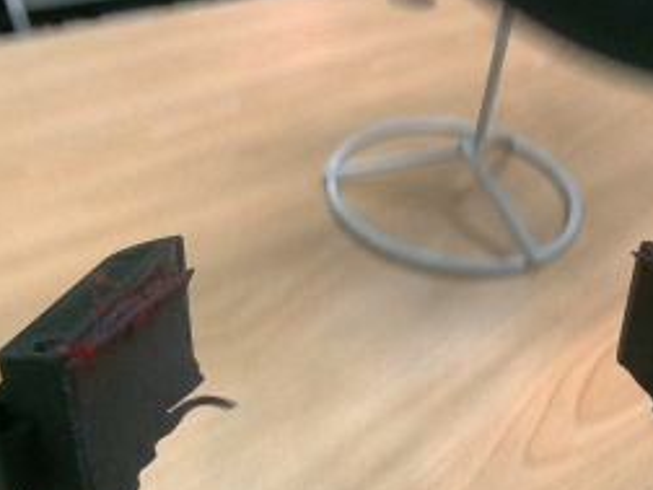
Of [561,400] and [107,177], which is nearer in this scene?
[561,400]

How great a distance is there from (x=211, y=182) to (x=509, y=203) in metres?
0.161

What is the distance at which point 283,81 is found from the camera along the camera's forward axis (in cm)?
40.7

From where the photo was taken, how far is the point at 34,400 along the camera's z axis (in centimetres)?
6.6

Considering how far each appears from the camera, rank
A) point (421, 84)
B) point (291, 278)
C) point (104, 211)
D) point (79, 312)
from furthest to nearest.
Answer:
point (421, 84), point (104, 211), point (291, 278), point (79, 312)

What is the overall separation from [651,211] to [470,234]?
0.352 feet

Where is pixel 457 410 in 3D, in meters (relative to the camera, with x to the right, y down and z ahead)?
(0.048, 0.061, 0.203)

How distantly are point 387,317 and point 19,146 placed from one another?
0.243m

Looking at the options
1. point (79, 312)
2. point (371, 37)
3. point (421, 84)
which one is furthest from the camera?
point (371, 37)

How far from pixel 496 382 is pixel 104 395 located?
172mm

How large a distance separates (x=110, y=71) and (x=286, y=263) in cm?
24.7

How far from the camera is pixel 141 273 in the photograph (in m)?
0.086

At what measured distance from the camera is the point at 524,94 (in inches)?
15.82

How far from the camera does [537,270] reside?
25.9 centimetres

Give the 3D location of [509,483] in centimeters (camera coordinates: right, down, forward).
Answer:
(6.1, 7.9, 18.2)

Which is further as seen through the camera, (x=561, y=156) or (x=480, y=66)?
(x=480, y=66)

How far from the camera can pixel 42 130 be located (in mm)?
350

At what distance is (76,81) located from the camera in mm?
403

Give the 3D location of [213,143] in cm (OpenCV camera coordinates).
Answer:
(-6.7, -6.0, 34.1)

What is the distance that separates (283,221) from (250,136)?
8.8 cm

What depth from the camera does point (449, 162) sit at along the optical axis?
1.085 ft

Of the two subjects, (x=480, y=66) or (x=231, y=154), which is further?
(x=480, y=66)

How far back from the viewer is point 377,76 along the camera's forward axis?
1.373 feet
